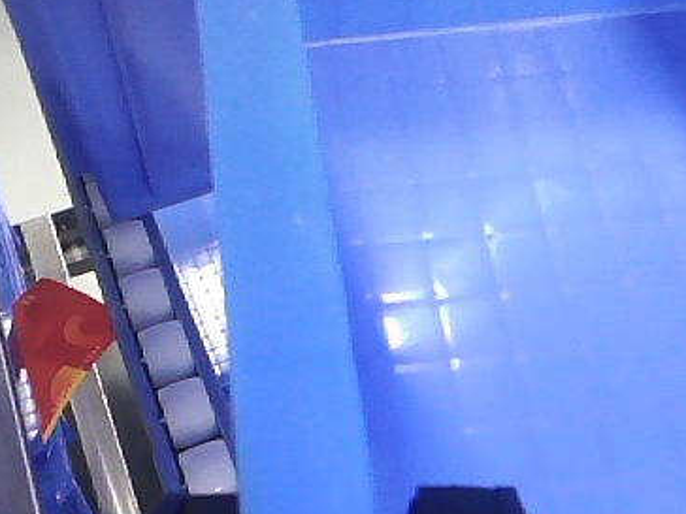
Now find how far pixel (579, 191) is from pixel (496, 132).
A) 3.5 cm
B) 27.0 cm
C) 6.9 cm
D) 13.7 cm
A
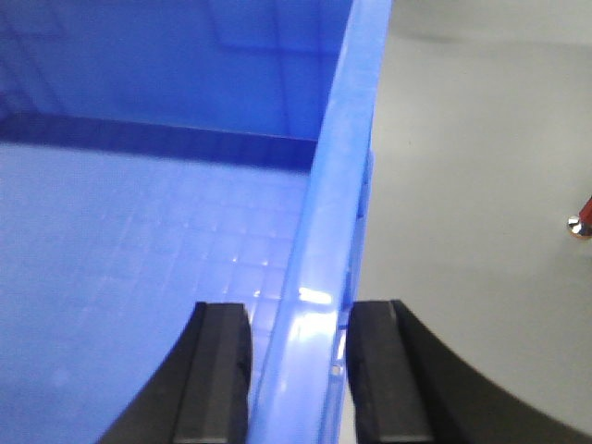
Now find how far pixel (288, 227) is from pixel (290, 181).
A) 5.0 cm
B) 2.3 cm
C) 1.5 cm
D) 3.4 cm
D
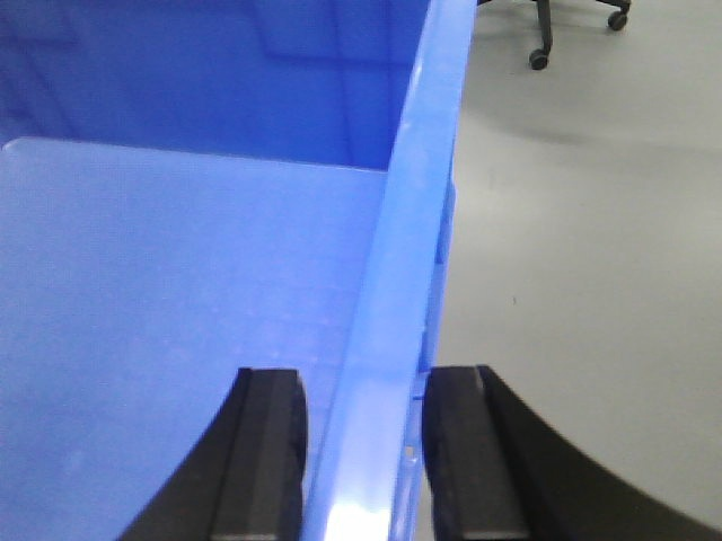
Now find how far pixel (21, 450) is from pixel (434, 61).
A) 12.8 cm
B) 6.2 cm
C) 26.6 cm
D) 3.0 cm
C
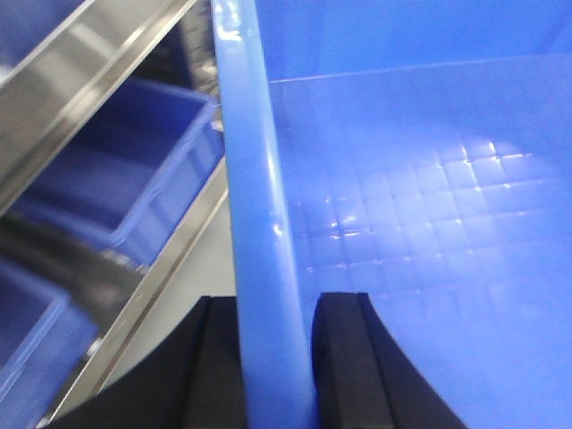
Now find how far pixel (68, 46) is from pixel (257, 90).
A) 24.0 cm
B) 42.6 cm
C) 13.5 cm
B
